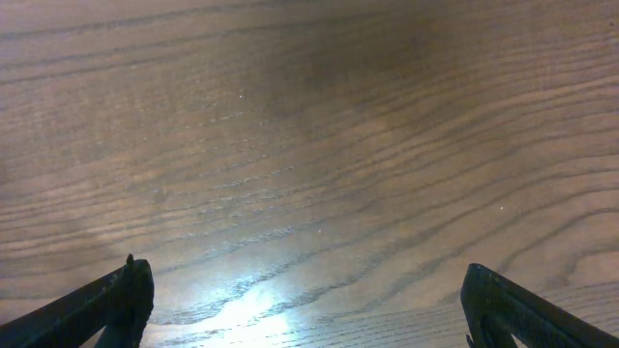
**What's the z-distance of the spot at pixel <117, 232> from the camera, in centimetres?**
I'd say 21.5 cm.

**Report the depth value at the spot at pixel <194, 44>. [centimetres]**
The depth is 20.8 cm.

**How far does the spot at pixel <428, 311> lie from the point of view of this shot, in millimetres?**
It's about 202 mm away.

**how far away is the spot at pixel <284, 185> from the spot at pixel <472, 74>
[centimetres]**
About 13.8 cm apart.

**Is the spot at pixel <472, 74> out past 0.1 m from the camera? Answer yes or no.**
Yes.

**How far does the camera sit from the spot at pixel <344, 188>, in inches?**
Depth: 8.0 in.

